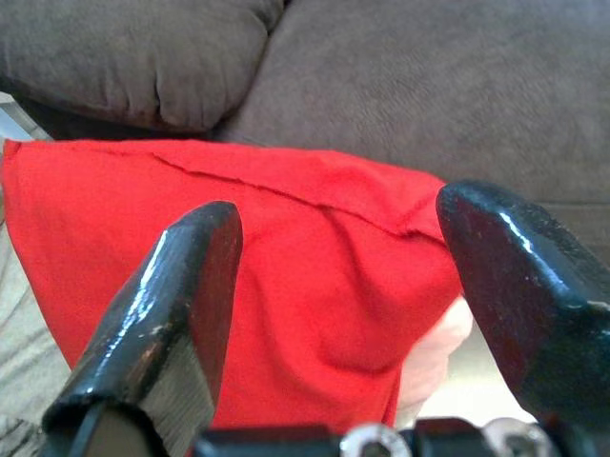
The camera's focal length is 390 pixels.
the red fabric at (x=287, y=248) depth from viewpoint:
0.222 m
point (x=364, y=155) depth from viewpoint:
0.326 m
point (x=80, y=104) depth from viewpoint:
0.312 m
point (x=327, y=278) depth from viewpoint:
0.212 m
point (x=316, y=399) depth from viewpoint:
0.231 m
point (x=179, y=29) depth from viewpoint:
0.305 m
